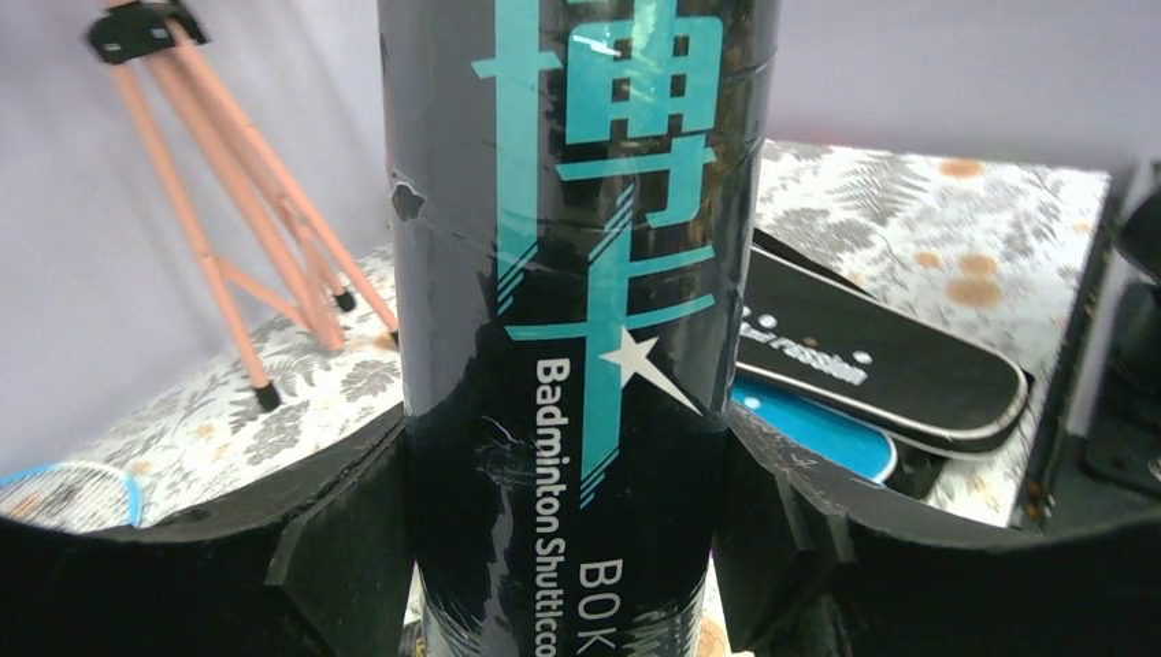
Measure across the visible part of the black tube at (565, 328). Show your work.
Physical span ≈ 5.5 cm
Edge pixels: (401, 328), (737, 328)
Span in the image = 737 − 401 = 336 px
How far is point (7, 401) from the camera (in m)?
0.537
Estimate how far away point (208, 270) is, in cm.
48.3
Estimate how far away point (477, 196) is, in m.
0.080
